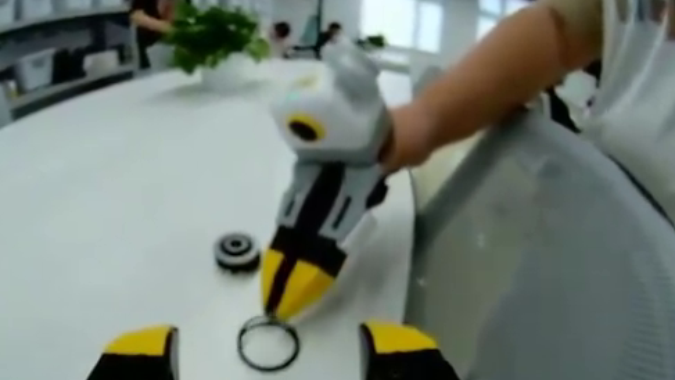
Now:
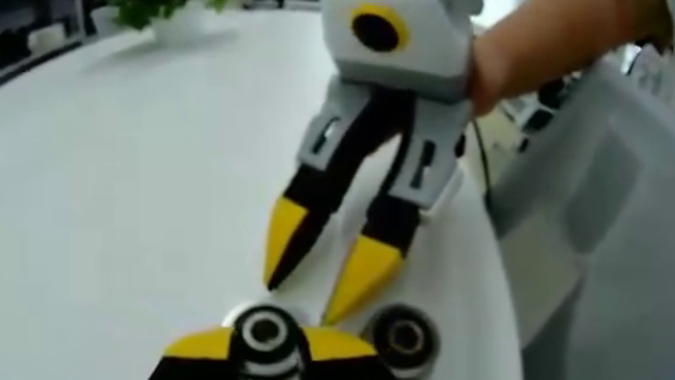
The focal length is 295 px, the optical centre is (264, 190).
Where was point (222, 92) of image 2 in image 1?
[247, 132]
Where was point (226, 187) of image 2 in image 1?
[236, 189]
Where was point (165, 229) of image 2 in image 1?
[196, 206]
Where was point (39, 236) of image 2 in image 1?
[114, 203]
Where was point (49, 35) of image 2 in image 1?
[103, 60]
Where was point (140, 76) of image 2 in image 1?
[188, 114]
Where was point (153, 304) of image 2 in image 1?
[182, 237]
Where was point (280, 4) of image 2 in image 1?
[317, 55]
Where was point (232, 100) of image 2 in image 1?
[252, 139]
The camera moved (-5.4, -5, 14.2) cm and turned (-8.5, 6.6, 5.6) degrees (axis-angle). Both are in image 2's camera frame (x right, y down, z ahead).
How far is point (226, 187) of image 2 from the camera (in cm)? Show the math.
In image 1: (236, 189)
Lens distortion: small
With the camera's turn undone = (236, 189) rotated by (8.5, -6.6, -5.6) degrees = (199, 149)
Shift in y = 149 − 187 = -38 px
Pixels from centre = 149 − 190 = -41 px
Depth = (focal length × move down − pixels from centre × move ahead) ÷ shift = (295 × (-5) − (-41) × 14.2) ÷ (-38) = (-1475 − (-582.2)) ÷ (-38) = -892.8 ÷ (-38) = 23.5 cm
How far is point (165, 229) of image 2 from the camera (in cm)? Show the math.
In image 1: (196, 206)
Lens distortion: small
With the camera's turn undone = (196, 206) rotated by (8.5, -6.6, -5.6) degrees = (159, 170)
Shift in y = 170 − 229 = -59 px
Pixels from centre = 170 − 190 = -20 px
Depth = (focal length × move down − pixels from centre × move ahead) ÷ shift = (295 × (-5) − (-20) × 14.2) ÷ (-59) = (-1475 − (-284)) ÷ (-59) = -1191 ÷ (-59) = 20.2 cm
